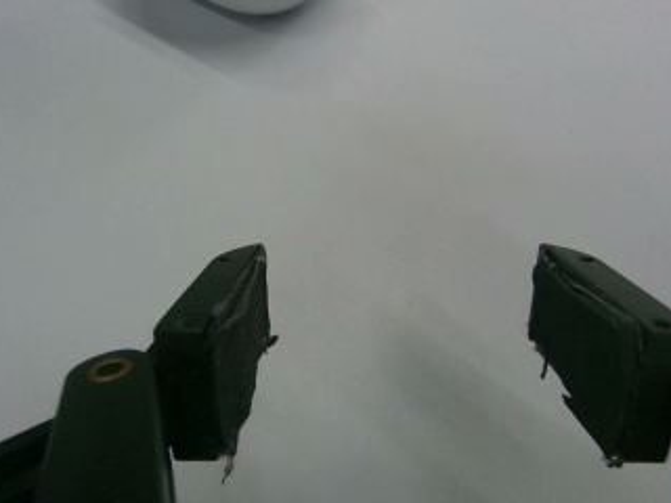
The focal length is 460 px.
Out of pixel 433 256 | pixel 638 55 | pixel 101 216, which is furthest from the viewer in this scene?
pixel 638 55

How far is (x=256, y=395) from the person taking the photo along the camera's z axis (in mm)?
144

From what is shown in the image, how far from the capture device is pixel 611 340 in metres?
0.070

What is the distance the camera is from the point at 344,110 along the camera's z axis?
0.660 ft

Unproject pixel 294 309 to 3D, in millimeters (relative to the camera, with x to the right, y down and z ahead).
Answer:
(-14, 20, 157)

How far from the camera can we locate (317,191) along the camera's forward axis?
0.180m

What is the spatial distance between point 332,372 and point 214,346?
0.269 ft

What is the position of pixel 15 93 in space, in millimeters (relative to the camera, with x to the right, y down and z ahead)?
(-152, -75, 224)

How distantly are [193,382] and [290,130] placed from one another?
0.146m

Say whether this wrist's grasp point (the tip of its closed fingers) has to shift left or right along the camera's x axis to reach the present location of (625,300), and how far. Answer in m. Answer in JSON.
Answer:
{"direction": "right", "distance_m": 0.032}

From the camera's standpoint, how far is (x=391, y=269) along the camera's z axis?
0.161m

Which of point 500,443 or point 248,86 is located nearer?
point 500,443

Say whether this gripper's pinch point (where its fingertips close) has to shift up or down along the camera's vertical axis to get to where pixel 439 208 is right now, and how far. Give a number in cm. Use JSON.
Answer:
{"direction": "up", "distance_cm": 2.3}

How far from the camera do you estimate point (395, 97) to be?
0.665 ft

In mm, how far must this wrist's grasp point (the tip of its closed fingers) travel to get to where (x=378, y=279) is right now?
48

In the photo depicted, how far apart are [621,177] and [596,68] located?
0.064 meters

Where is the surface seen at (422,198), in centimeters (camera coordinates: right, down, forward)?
(3.4, -2.1, 17.5)

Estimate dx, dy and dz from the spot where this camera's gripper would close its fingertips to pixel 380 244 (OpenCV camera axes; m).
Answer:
(0.001, -0.009, 0.055)

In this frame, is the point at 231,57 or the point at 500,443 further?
the point at 231,57

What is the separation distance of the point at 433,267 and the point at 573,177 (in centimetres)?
7.0

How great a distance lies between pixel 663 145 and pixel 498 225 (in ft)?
0.271

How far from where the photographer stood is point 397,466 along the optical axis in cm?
13.1

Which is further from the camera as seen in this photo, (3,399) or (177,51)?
(177,51)

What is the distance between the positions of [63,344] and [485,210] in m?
0.156

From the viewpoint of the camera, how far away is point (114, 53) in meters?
0.234

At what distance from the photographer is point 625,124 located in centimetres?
18.5

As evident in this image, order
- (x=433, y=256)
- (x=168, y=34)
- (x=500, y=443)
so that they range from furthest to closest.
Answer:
1. (x=168, y=34)
2. (x=433, y=256)
3. (x=500, y=443)
